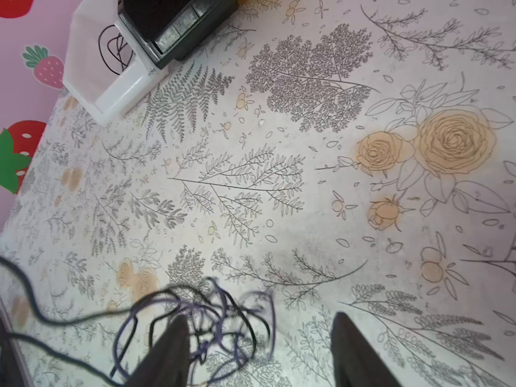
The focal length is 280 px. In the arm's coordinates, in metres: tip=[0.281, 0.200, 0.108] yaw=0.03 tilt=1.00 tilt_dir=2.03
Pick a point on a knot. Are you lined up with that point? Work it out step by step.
Knot: pixel (212, 326)
Going straight down, the gripper lands at: (344, 316)
Gap right in the picture ≈ -0.108 m
Gap up in the picture ≈ -0.009 m
Picture right, in the arm's axes = (cos(yaw), sin(yaw)) = (cos(0.03), sin(0.03)) = (1.000, 0.030)
Picture up, in the arm's axes = (-sin(yaw), cos(yaw)) = (-0.030, 1.000)
Move = gap right * picture right + gap up * picture up = -0.108 * (1.000, 0.030) + (-0.009) * (-0.030, 1.000) = (-0.108, -0.012) m
Goal = tip + move = (0.281, 0.200) + (-0.108, -0.012) = (0.173, 0.188) m
Length of the move = sqrt((-0.108)^2 + (-0.012)^2) = 0.109 m
Lined up (within 0.02 m)? 0.109 >= 0.02, so no
